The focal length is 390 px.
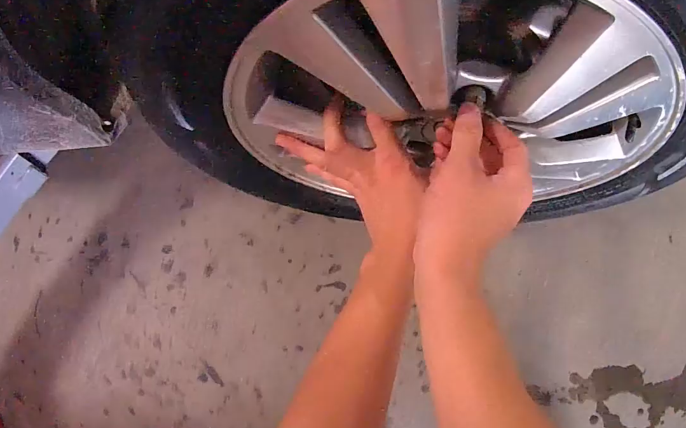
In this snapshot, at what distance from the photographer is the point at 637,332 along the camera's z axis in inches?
24.69

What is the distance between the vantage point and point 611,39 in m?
0.19

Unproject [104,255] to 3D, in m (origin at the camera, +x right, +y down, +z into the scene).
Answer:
(-0.498, 0.075, 0.697)

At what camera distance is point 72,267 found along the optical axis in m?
0.69

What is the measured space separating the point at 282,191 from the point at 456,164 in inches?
11.66

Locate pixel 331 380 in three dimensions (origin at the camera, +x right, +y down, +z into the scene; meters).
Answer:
(-0.014, 0.140, 0.311)

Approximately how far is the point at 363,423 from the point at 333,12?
0.30 metres

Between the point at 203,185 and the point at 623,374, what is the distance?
93.7 cm

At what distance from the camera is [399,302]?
33.5cm

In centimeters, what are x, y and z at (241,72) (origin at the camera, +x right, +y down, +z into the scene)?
(-8.1, -10.8, 28.2)

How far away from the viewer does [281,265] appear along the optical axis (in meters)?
0.69

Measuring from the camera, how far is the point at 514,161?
0.29 m

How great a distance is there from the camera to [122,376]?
63.1 cm

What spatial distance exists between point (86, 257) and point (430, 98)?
766 millimetres

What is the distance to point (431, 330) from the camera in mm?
272

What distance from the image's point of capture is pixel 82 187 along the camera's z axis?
736 millimetres
